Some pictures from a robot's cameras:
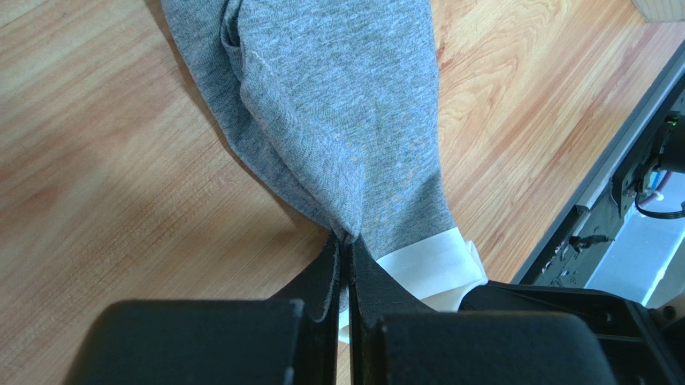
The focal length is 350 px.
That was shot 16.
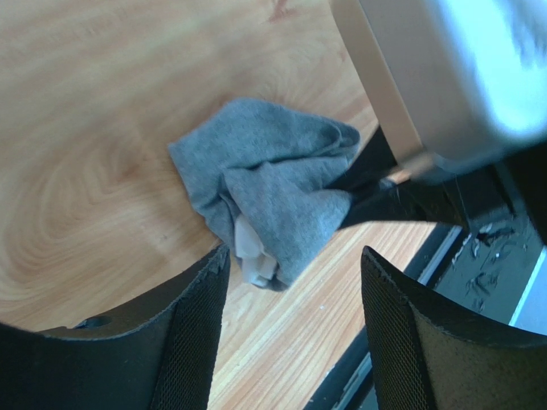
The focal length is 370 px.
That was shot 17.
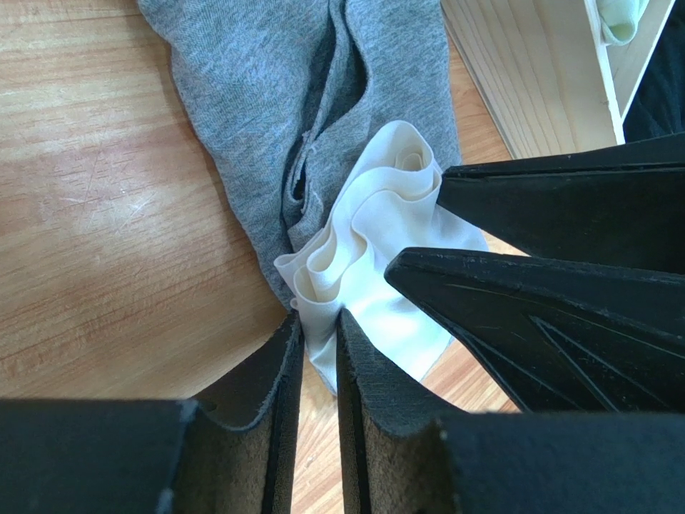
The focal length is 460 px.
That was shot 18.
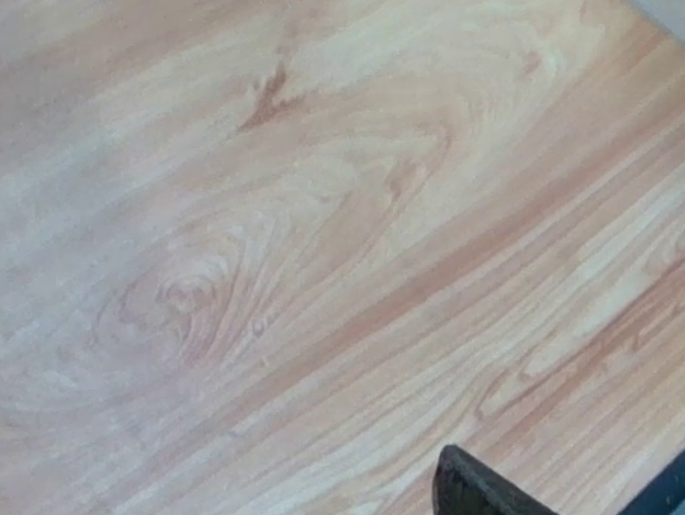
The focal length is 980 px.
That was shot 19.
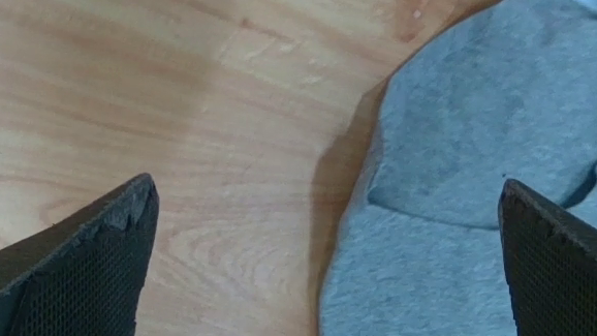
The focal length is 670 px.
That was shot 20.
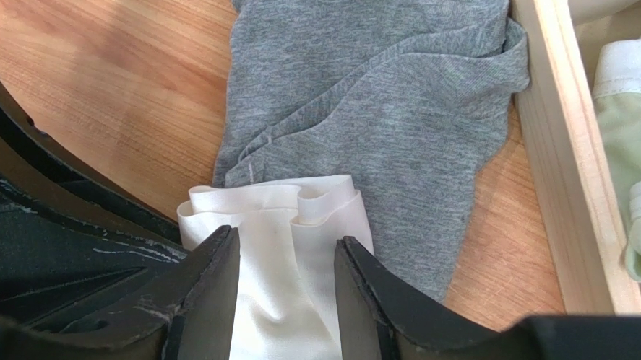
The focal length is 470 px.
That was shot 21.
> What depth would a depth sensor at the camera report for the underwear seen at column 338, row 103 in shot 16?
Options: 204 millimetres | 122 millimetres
122 millimetres
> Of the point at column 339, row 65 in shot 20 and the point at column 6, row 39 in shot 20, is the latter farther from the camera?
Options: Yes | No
No
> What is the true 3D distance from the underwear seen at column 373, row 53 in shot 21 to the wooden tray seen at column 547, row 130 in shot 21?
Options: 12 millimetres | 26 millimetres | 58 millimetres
58 millimetres
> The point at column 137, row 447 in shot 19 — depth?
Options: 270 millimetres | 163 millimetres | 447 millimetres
270 millimetres
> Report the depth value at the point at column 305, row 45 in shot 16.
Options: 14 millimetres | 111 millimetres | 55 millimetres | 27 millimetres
111 millimetres
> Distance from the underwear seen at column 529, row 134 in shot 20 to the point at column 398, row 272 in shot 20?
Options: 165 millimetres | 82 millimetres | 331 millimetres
82 millimetres
